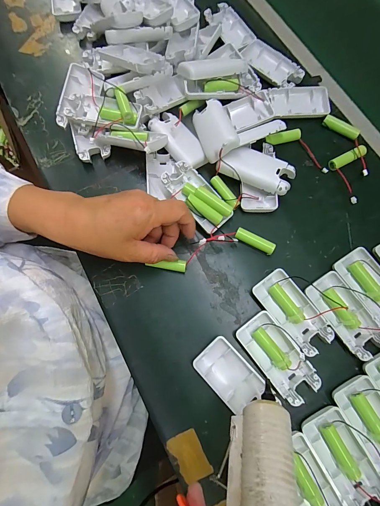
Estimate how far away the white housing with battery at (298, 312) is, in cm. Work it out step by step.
Endpoints: (258, 282), (318, 353)
Real size: about 10.5 cm
Apparent size = sqrt((318 - 258)^2 + (353 - 282)^2) = 93 px
Focal length: about 270 px
Depth = focal length * real size / apparent size = 270 * 10.5 / 93 = 30.5 cm
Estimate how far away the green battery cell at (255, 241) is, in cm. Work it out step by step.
Endpoints: (236, 231), (274, 251)
Real size: about 5.2 cm
Apparent size = sqrt((274 - 236)^2 + (251 - 231)^2) = 43 px
Depth = focal length * real size / apparent size = 270 * 5.2 / 43 = 32.7 cm
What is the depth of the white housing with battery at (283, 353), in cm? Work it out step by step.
Endpoints: (242, 325), (304, 404)
Real size: about 10.9 cm
Apparent size = sqrt((304 - 242)^2 + (404 - 325)^2) = 100 px
Depth = focal length * real size / apparent size = 270 * 10.9 / 100 = 29.4 cm
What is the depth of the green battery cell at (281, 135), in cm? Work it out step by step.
Endpoints: (265, 141), (301, 133)
Real size: about 5.0 cm
Apparent size = sqrt((301 - 265)^2 + (141 - 133)^2) = 37 px
Depth = focal length * real size / apparent size = 270 * 5.0 / 37 = 36.5 cm
